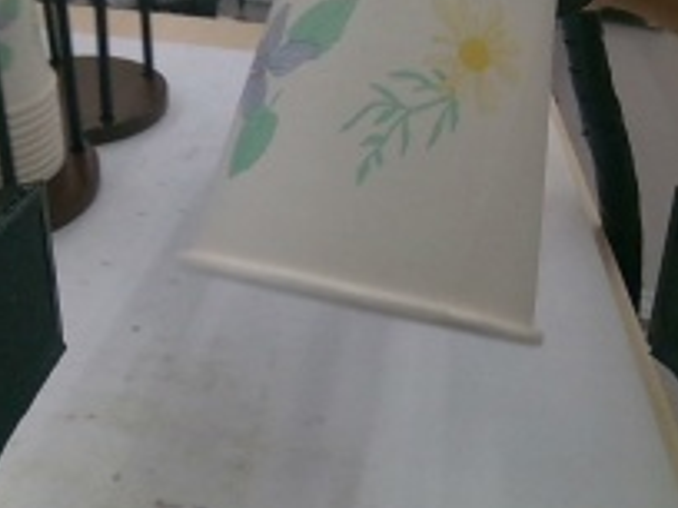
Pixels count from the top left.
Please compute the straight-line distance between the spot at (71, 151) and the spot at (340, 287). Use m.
0.299m
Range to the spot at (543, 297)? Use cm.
33.3cm
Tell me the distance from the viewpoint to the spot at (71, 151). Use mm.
365mm
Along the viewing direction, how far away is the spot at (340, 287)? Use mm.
108mm
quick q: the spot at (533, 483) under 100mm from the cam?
No
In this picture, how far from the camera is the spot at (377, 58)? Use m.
0.122m
